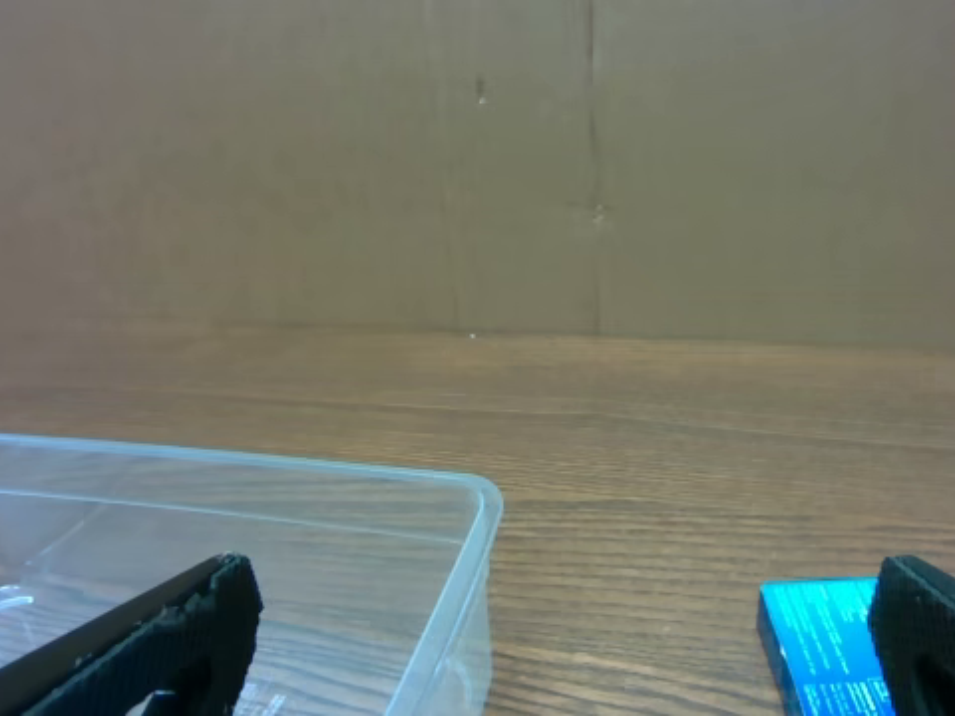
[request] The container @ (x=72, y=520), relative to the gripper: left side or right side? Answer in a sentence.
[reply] To center on the container @ (x=72, y=520), the arm must translate left.
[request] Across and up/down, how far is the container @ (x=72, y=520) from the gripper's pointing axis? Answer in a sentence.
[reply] The alignment correction needed for the container @ (x=72, y=520) in the tool frame is 24.9 cm left and 14.2 cm down.
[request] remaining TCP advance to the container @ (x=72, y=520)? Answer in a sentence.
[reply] Along the tool axis, the container @ (x=72, y=520) sits beyond the tool tip by 19.0 cm.
